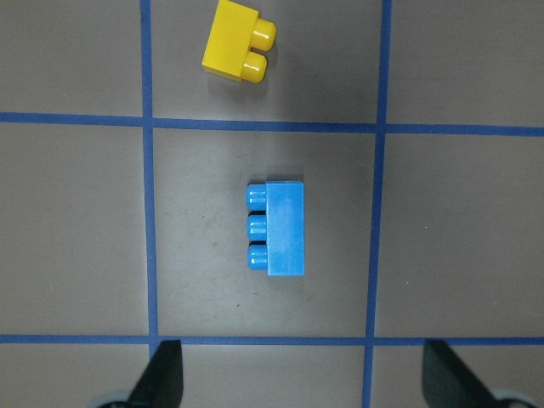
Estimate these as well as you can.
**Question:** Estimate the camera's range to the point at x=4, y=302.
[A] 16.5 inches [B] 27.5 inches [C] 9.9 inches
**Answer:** A

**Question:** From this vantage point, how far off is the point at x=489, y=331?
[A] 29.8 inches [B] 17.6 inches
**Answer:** B

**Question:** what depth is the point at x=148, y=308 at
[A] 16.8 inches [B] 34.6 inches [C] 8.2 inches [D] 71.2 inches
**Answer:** A

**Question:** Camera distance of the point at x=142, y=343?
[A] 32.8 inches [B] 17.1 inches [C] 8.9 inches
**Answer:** B

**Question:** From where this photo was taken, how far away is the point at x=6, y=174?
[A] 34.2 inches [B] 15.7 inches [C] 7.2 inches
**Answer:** B

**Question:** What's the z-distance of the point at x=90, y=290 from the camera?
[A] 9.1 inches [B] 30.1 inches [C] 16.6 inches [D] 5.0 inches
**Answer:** C

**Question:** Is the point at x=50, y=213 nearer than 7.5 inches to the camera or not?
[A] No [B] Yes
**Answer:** A

